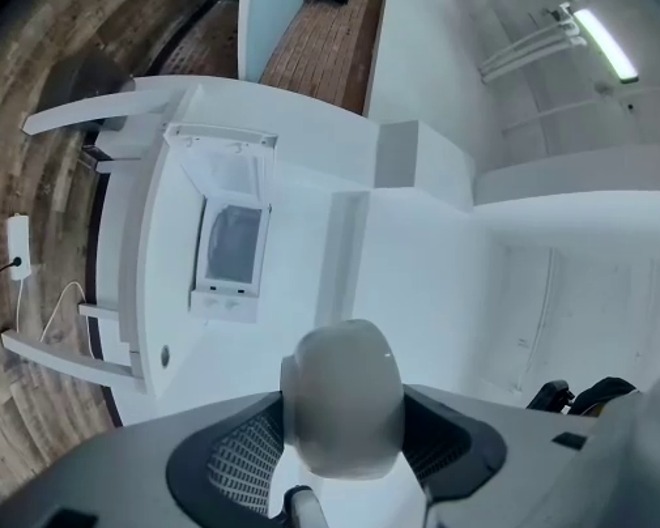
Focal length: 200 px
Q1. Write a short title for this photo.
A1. Gripper Near an Open Microwave

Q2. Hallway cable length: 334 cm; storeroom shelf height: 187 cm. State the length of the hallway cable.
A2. 334 cm

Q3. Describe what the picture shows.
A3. A wide-angle, sideways view shows a gripper holding a smooth, pale rounded object in front of a white table with an open white microwave on it, in a white-walled room with a wooden floor.

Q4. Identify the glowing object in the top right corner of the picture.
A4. It is a long, lit tube-style light fixture.

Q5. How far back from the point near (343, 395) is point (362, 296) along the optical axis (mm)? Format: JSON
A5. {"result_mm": 904}

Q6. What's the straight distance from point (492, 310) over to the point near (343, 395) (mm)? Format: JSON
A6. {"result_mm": 2009}

